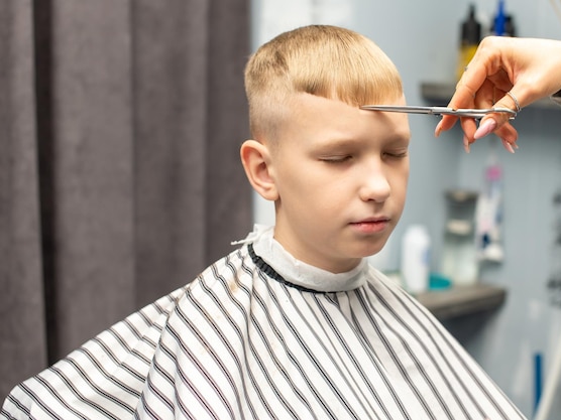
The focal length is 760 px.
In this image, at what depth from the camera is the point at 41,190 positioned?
1908 mm

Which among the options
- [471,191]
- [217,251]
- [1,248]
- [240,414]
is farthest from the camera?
[471,191]

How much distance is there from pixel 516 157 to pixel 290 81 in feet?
5.43

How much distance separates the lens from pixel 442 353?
4.43 ft

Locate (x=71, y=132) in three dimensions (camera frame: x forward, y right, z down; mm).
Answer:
(1878, -513, -190)

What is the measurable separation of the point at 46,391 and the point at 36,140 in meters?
0.80

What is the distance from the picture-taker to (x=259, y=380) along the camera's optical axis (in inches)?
45.6

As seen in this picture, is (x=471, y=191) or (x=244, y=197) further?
(x=471, y=191)

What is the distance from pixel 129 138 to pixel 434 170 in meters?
1.29

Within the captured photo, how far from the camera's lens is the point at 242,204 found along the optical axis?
230cm

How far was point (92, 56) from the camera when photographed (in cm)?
189

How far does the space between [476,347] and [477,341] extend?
3 centimetres

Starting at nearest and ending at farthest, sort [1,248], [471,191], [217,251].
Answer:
[1,248] → [217,251] → [471,191]

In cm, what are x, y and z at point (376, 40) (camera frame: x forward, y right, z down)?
(258, 33, -57)

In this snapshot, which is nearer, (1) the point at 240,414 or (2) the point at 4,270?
(1) the point at 240,414

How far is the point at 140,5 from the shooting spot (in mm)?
2000

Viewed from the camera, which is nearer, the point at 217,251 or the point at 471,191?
the point at 217,251

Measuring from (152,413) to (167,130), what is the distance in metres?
1.12

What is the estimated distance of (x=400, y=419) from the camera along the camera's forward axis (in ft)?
3.92

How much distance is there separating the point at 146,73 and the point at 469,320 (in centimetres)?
157

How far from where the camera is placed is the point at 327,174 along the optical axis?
3.90 feet

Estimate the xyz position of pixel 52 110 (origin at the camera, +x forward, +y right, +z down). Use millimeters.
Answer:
(1869, -555, -244)

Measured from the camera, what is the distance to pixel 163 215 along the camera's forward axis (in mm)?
2138
